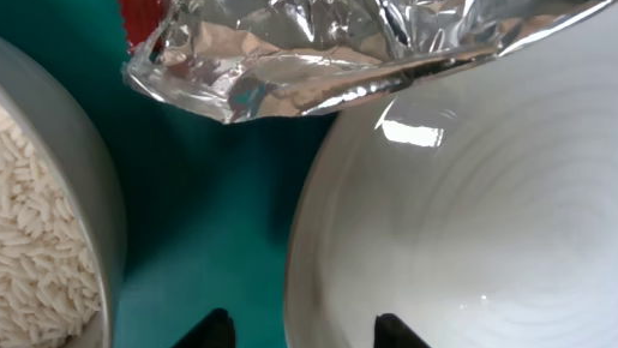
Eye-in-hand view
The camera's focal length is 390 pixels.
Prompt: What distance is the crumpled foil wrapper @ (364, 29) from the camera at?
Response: 7.8 cm

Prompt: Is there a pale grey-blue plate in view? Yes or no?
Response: yes

